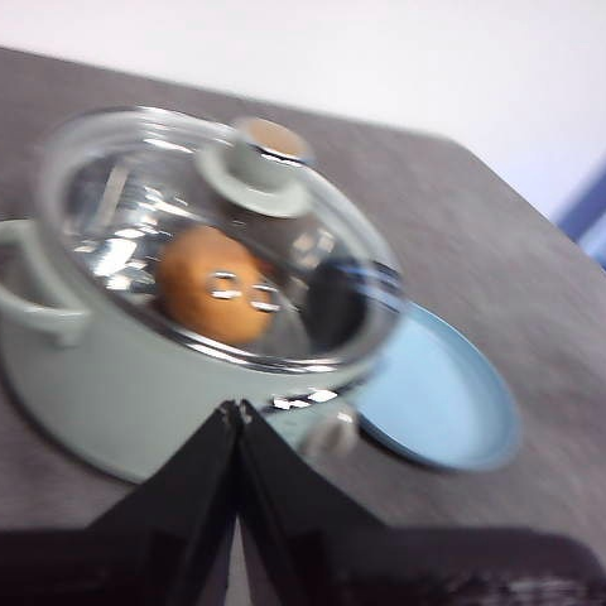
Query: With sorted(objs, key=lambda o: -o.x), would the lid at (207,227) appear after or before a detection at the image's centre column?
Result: after
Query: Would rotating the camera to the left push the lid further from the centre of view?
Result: no
